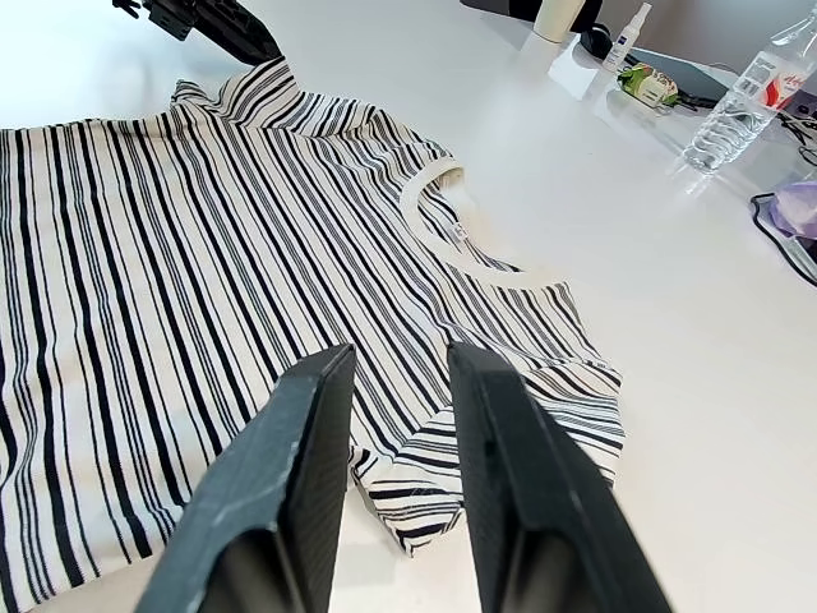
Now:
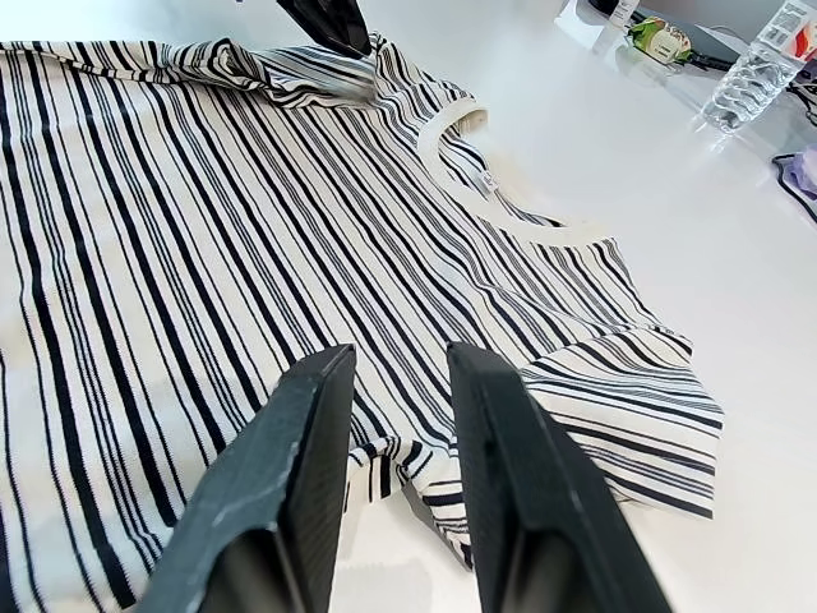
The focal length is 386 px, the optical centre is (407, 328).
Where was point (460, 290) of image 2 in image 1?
[422, 328]
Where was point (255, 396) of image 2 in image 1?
[247, 412]
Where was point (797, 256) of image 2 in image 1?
[757, 294]
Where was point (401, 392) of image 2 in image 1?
[364, 410]
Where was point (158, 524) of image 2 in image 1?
[170, 502]
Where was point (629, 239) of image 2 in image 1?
[585, 281]
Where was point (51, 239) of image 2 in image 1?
[98, 287]
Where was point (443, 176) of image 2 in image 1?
[420, 227]
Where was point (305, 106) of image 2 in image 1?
[305, 167]
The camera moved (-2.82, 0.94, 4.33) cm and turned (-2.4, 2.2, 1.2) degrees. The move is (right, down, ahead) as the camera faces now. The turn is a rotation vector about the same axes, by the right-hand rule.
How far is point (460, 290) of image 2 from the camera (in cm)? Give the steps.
Match in image 1: (422, 328)
Lens distortion: small
Corrected for the turn = (422, 328) rotated by (2.4, -2.2, -1.2) degrees = (407, 312)
Parallax in x = 407 - 460 = -53 px
Pixels from centre = 407 - 407 = 0 px
Depth = (focal length × move right - pixels from centre × move ahead) / parallax = (386 × (-2.82) - 0 × 4.33) / (-53) = (-1088.52 - 0) / (-53) = -1088.52 / (-53) = 20.5 cm
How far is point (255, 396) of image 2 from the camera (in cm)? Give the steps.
Match in image 1: (247, 412)
Lens distortion: small
Corrected for the turn = (247, 412) rotated by (2.4, -2.2, -1.2) degrees = (232, 400)
Parallax in x = 232 - 255 = -23 px
Pixels from centre = 232 - 407 = -175 px
Depth = (focal length × move right - pixels from centre × move ahead) / parallax = (386 × (-2.82) - (-175) × 4.33) / (-23) = (-1088.52 - (-757.75)) / (-23) = -330.77 / (-23) = 14.4 cm
